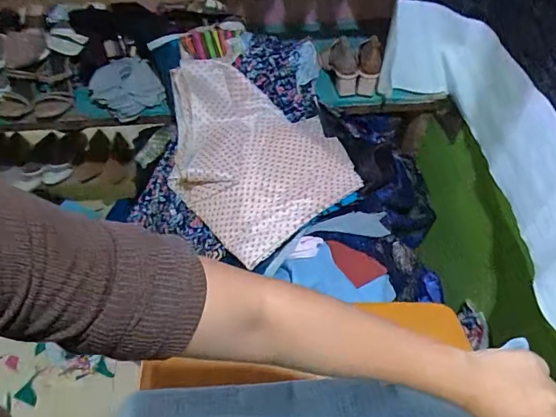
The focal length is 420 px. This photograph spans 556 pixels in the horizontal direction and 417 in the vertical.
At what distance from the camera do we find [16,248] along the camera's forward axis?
0.658 feet

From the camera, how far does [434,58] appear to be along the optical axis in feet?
3.60

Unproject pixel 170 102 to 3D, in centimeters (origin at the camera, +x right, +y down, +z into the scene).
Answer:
(-26.7, -26.5, 105.5)

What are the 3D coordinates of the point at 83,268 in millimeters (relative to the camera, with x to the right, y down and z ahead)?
(-105, 32, 228)

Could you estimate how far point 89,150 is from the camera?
150.4 cm

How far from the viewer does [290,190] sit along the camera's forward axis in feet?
2.94

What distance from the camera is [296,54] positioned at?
1.00 m

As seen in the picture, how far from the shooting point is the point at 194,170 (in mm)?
918

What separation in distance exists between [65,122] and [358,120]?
772 millimetres

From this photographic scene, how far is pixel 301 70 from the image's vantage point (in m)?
1.03

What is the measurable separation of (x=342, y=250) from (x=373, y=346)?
1.668 ft

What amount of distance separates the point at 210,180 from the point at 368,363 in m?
0.66

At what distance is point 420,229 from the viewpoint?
105.4 cm

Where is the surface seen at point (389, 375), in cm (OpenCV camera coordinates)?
(9.2, 13.7, 34.7)

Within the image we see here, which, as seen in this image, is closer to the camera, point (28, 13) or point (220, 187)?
point (220, 187)

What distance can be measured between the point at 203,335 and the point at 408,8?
960 millimetres

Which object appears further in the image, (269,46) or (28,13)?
(28,13)

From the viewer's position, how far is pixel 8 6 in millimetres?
1152

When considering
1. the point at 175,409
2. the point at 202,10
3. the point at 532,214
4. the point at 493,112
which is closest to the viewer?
the point at 175,409

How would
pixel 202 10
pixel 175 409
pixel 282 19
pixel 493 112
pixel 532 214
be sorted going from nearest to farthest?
pixel 175 409
pixel 532 214
pixel 493 112
pixel 202 10
pixel 282 19

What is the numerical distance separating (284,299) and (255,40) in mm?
835

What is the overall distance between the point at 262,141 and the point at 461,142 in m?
0.56

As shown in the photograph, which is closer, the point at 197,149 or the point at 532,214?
the point at 532,214
